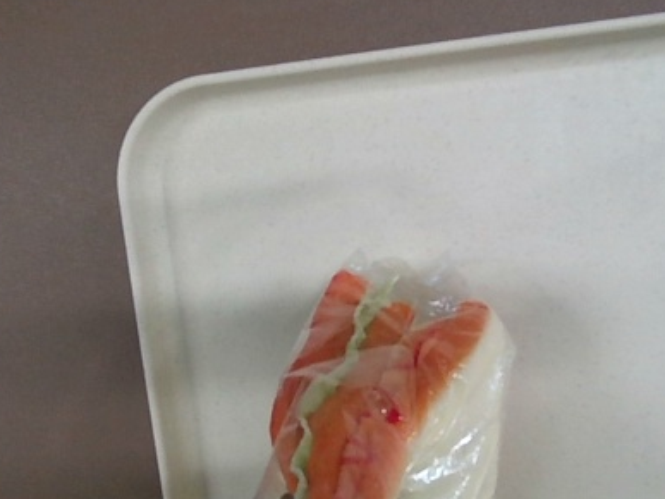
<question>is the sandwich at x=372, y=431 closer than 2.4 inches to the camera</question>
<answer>no</answer>
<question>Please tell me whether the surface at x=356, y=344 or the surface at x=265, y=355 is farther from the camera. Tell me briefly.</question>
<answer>The surface at x=265, y=355 is farther.</answer>
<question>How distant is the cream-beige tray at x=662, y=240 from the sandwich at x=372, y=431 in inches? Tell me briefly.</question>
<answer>About 4.6 inches, straight-line.</answer>
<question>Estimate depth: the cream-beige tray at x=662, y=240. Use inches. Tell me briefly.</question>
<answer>Looks like 8.0 inches.</answer>
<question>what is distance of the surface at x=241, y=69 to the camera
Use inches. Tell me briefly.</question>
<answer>Close to 8.9 inches.</answer>
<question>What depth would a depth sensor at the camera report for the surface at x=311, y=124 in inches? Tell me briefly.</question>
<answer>It's about 8.9 inches away.</answer>
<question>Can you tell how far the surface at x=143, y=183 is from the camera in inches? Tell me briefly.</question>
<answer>It's 9.3 inches away.</answer>
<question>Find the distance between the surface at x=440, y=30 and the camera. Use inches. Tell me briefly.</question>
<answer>8.6 inches or so.</answer>
